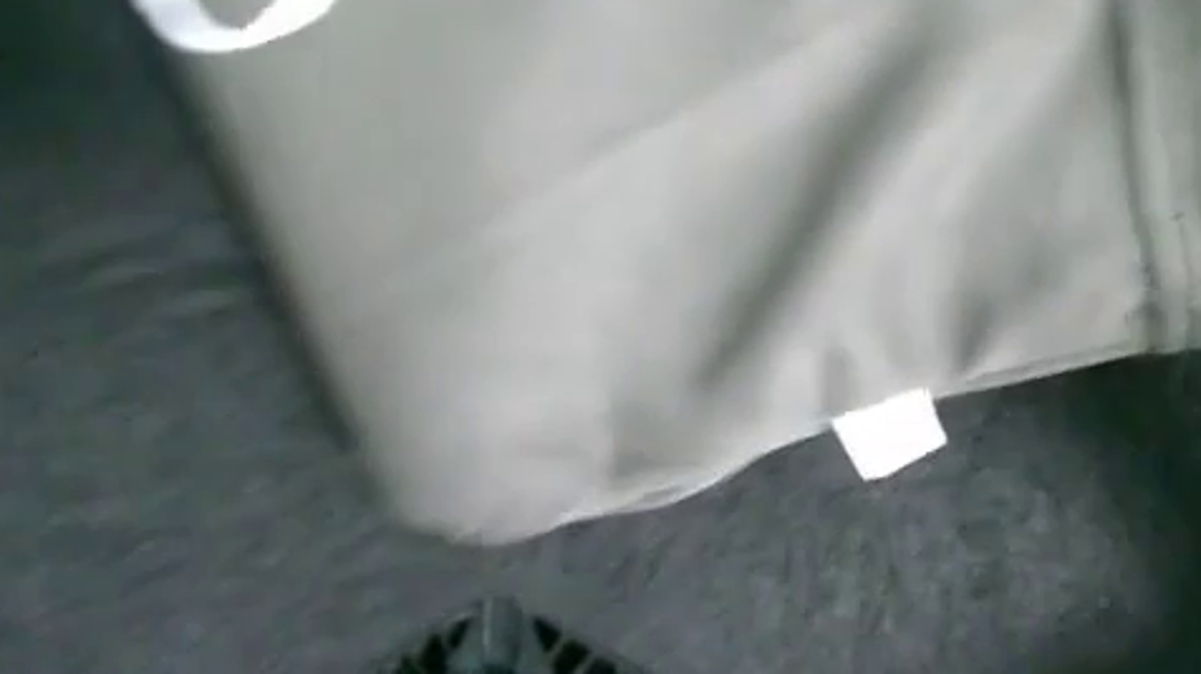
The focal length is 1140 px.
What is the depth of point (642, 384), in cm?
22.1
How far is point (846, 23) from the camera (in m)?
0.207
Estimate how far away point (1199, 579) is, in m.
0.221
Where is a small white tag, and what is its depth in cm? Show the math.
Position in the image: (886, 432)
Edges: (846, 453), (938, 418)
Size in the image = sqrt((938 - 846)**2 + (453 - 418)**2) = 98 px
Real size ~ 1.9 cm
Depth = focal length * real size / size in the image = 1140 * 1.9 / 98 = 22.1 cm
